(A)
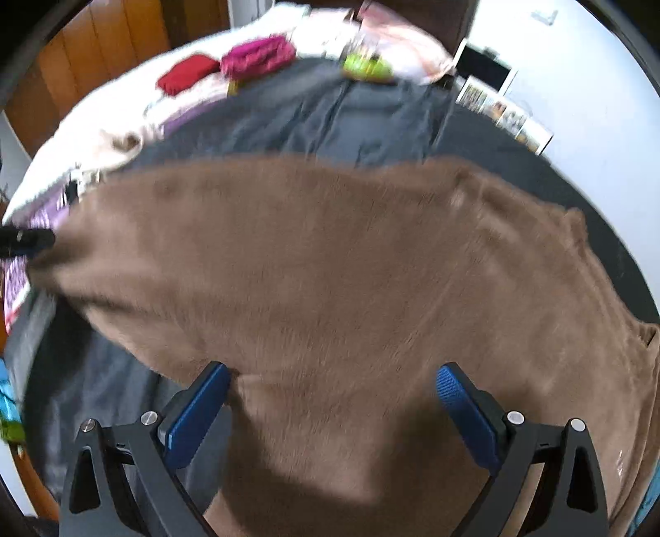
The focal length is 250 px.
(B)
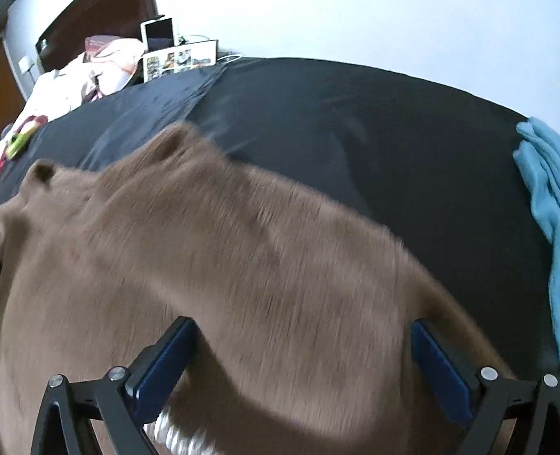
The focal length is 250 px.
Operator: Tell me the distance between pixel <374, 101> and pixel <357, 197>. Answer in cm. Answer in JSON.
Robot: {"value_cm": 14.0}
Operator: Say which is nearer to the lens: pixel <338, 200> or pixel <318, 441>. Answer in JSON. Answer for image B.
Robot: {"value": "pixel <318, 441>"}
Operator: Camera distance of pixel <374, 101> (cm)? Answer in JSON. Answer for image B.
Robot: {"value_cm": 22.5}
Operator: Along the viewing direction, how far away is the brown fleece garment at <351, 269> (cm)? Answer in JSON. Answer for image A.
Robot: {"value_cm": 13.9}
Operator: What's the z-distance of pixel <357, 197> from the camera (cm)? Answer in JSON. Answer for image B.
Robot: {"value_cm": 15.5}
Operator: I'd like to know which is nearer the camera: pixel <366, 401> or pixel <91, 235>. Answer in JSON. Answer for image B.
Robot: {"value": "pixel <366, 401>"}
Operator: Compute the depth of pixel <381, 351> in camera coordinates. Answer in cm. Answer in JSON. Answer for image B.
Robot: {"value_cm": 8.9}
